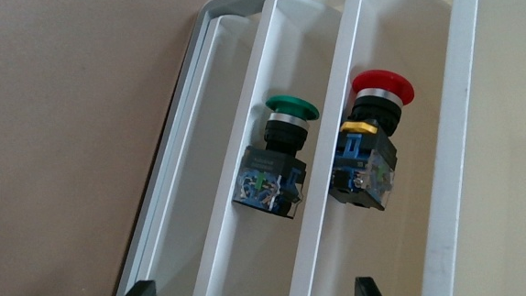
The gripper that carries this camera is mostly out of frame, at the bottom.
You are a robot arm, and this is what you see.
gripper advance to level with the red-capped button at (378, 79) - 1.8 inches
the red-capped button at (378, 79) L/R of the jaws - Right
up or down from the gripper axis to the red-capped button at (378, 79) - Up
